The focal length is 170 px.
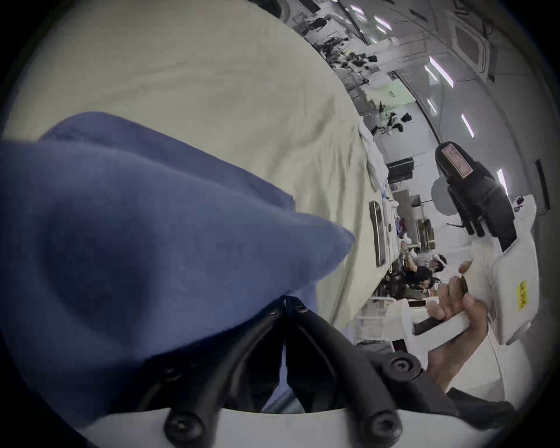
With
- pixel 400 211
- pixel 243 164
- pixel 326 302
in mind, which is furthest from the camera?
pixel 400 211

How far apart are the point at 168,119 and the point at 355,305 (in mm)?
305

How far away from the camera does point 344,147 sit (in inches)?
11.46

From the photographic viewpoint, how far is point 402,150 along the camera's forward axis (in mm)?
3482

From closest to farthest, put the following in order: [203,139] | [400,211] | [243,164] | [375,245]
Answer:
1. [203,139]
2. [243,164]
3. [375,245]
4. [400,211]

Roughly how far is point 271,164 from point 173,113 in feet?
0.292

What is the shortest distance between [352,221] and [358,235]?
0.028 m

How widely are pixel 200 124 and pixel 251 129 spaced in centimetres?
4.8

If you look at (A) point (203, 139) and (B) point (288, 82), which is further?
(B) point (288, 82)

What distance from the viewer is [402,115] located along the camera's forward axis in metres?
2.823

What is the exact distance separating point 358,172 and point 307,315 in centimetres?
33.0

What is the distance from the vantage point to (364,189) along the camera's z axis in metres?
0.322

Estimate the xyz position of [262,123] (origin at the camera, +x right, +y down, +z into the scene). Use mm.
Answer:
(-16, -93, 134)

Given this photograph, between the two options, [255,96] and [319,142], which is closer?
[255,96]

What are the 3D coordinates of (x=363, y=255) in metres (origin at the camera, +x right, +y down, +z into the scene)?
(0.148, 0.055, 0.268)

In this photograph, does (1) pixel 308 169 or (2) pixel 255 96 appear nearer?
(2) pixel 255 96

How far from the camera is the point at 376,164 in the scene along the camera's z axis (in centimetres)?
41.8

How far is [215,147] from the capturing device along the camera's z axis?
0.096 m

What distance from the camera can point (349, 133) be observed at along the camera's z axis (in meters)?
0.347

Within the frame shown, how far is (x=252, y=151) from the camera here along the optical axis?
0.123 m

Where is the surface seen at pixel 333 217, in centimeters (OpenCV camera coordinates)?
(6.7, -0.9, 20.5)

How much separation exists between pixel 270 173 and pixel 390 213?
1.745 feet

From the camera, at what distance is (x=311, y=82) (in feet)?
0.820
